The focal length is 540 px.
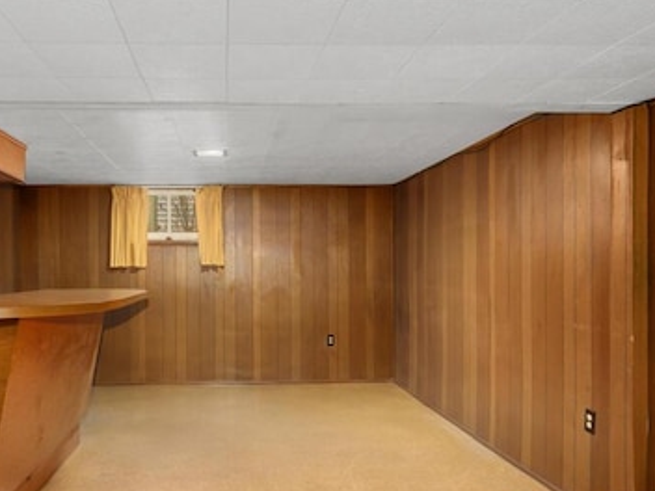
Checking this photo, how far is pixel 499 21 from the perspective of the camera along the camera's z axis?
1.85m

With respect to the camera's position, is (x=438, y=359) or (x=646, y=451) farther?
(x=438, y=359)

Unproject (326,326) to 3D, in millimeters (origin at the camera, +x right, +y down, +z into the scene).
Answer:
(-39, 890, 5849)

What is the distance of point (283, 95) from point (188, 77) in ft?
1.56

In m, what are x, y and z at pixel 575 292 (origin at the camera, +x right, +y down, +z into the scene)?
(1.30, 0.27, 3.14)

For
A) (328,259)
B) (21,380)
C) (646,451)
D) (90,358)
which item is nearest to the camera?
(21,380)

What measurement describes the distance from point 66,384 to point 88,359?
1.31ft

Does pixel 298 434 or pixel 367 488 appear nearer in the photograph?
pixel 367 488

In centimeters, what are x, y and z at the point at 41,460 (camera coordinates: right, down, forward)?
(-160, 121, 270)

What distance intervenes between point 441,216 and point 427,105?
2.22m

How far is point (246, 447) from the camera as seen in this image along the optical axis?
3681mm

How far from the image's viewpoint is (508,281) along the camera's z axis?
12.5ft

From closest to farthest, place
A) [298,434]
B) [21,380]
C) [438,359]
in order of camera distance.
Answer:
[21,380], [298,434], [438,359]

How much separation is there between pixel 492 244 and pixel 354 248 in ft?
6.98

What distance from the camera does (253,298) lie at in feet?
18.7

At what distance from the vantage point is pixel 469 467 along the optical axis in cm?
354

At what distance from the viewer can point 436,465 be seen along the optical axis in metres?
3.54

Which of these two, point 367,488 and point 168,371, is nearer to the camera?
point 367,488

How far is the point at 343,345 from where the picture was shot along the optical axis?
5.89m

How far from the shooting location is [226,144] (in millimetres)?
3714

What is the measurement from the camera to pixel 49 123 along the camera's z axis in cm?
299

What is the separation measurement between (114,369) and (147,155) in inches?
102

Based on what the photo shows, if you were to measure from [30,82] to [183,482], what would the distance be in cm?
231
